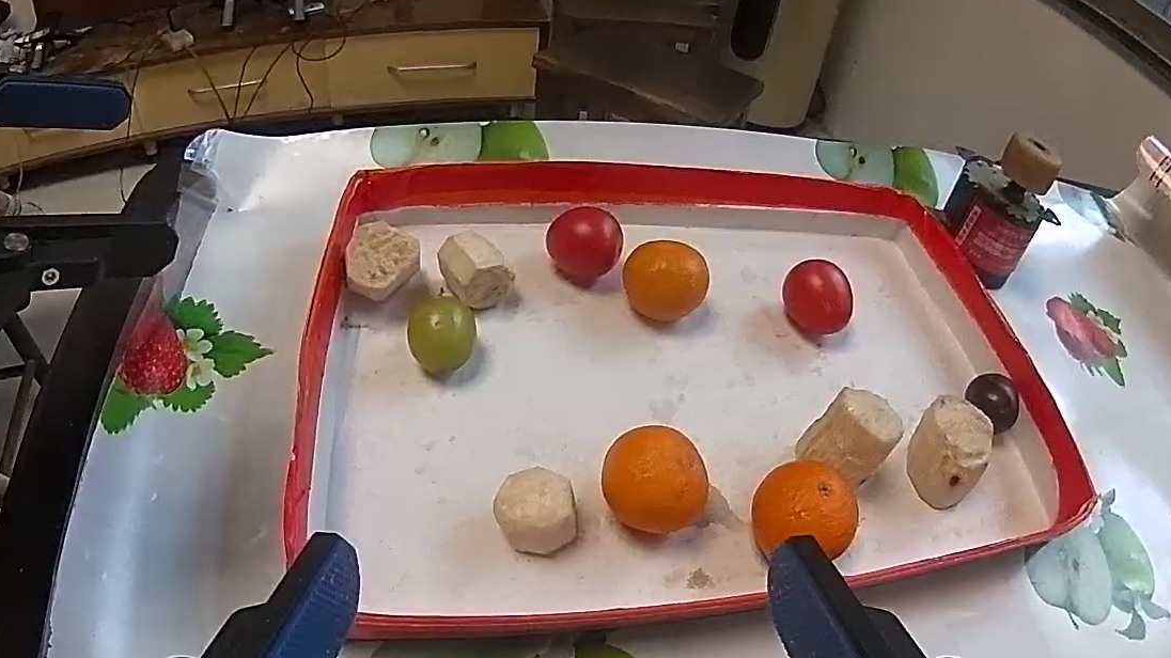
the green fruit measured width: 2.5 centimeters
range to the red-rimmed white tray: 22.6 centimeters
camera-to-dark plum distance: 24.3 centimeters
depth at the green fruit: 23.3 centimeters
